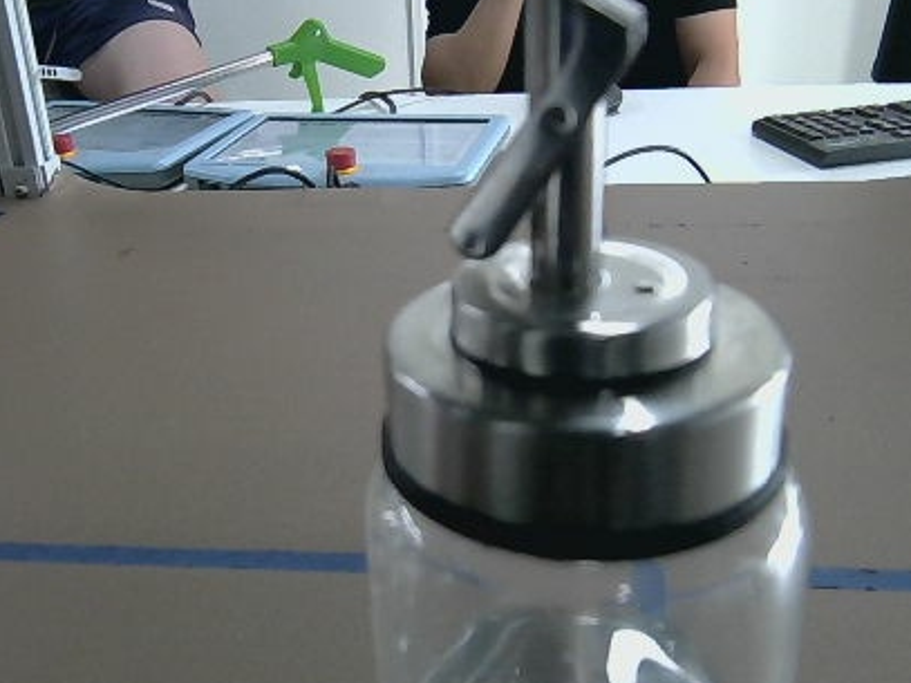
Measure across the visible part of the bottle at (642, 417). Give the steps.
Physical size ≈ 4.7 cm
Edge pixels: (386, 417), (782, 417)
Size in the image = 782 - 386 = 396 px
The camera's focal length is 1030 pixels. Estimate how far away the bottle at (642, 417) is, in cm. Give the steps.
Distance from the camera = focal length × physical size / size in the image = 1030 × 4.7 / 396 = 12.2 cm
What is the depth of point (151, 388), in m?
0.474
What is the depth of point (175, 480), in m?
0.406
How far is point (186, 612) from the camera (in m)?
0.335
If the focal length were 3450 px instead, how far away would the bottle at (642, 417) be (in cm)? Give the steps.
Distance from the camera = focal length × physical size / size in the image = 3450 × 4.7 / 396 = 40.9 cm
